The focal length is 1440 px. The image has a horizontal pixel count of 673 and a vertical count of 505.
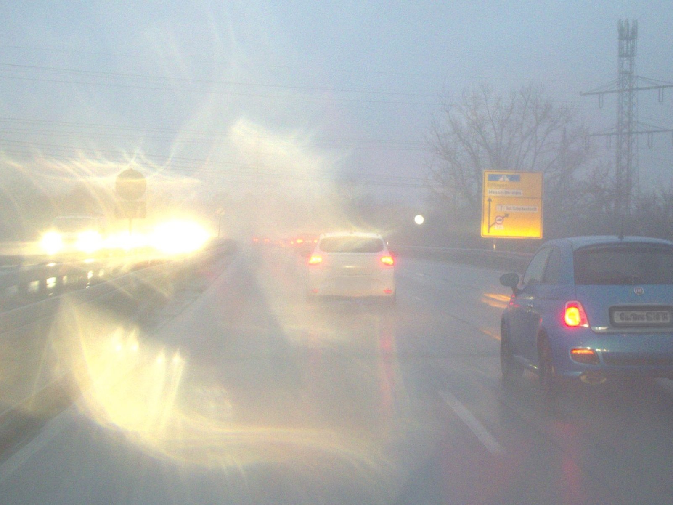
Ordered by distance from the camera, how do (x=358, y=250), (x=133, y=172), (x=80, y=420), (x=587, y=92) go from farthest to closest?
(x=587, y=92) → (x=133, y=172) → (x=358, y=250) → (x=80, y=420)

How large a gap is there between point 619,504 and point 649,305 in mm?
1601

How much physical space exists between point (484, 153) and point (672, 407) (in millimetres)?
59546

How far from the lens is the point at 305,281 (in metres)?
26.0

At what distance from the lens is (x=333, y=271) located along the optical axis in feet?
85.9

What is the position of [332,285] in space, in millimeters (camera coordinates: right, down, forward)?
(-73, 603, 26145)

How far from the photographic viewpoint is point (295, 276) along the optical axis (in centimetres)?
2614

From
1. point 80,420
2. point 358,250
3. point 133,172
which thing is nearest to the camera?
point 80,420

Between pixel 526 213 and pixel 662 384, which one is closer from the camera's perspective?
pixel 662 384

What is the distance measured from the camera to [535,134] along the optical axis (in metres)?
70.6

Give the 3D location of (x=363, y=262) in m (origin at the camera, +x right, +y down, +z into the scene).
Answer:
(0.49, 0.18, 26.14)

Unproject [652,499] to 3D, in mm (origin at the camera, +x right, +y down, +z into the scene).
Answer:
(2525, 1962, 11553)

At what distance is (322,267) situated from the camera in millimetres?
26143

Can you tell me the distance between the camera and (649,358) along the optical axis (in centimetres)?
1161

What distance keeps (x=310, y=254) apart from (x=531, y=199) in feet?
151

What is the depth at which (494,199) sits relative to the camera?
7084 cm

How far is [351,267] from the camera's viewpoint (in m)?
26.1

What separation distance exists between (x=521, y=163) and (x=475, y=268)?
5613 millimetres

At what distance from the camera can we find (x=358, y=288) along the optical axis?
26056 mm

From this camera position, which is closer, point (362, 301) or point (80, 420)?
point (80, 420)

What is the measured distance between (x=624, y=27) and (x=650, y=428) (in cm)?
6034

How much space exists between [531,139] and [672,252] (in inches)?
2343

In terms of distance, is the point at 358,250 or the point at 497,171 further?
the point at 497,171
